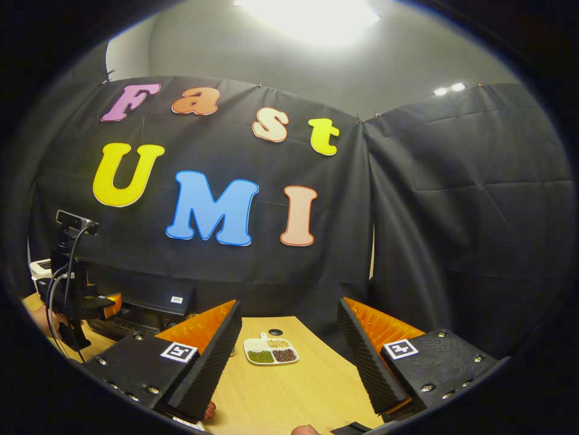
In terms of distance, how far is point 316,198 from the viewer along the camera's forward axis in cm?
87.6

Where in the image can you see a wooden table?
(291, 393)

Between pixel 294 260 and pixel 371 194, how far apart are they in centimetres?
55.7

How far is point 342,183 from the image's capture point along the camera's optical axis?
937 mm

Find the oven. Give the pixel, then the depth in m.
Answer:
[152, 305], 0.326 m

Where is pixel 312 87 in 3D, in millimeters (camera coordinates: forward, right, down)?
(1083, 167, -1044)

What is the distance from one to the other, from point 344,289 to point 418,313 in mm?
392

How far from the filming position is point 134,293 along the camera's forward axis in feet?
1.15

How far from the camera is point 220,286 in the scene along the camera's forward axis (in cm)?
68.3

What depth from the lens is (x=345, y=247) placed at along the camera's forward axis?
871 millimetres

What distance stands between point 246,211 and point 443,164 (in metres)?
0.93

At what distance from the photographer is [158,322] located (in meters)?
0.31

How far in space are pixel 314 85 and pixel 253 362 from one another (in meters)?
1.71

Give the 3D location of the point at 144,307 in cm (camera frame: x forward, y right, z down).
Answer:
(30.4, -33.2, 23.0)

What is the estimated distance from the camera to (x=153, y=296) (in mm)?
371

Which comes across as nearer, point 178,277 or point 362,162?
point 178,277

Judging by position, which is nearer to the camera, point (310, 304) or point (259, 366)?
point (259, 366)

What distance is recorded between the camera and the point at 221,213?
712 millimetres
